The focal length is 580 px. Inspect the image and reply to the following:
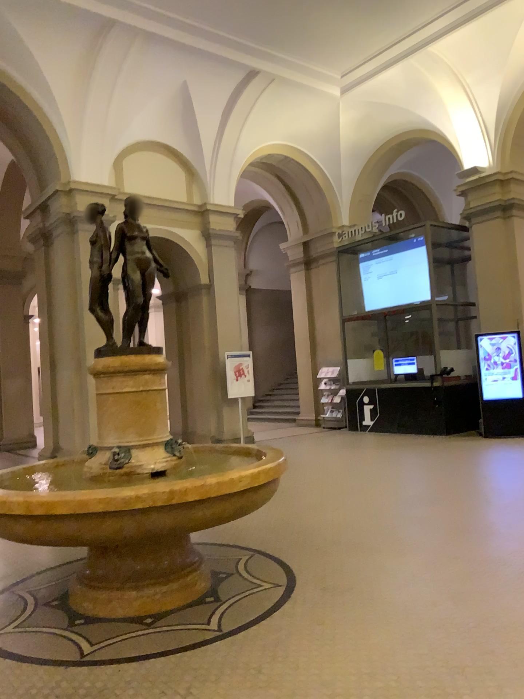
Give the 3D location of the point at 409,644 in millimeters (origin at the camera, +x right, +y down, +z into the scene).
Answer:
(694, 1412, 2705)

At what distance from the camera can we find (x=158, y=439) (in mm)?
3725

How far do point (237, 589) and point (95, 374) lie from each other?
1588mm

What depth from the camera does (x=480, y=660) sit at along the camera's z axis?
99.6 inches

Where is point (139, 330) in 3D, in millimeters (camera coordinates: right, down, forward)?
(-789, -74, 3756)

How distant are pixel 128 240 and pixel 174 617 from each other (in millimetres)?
2279

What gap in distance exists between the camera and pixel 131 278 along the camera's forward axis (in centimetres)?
373

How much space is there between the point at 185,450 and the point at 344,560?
51.7 inches

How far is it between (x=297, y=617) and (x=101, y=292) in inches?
89.5

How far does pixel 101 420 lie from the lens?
11.8 feet

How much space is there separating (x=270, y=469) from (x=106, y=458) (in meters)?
1.00

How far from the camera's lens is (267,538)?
177 inches

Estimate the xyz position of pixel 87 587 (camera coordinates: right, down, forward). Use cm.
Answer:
(-102, 144, 341)

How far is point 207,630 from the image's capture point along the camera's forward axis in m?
3.00

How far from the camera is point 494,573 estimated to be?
353 cm

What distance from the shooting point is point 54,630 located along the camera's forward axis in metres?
3.13

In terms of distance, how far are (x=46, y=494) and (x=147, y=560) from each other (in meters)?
0.92

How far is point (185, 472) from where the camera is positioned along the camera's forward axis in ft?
11.0
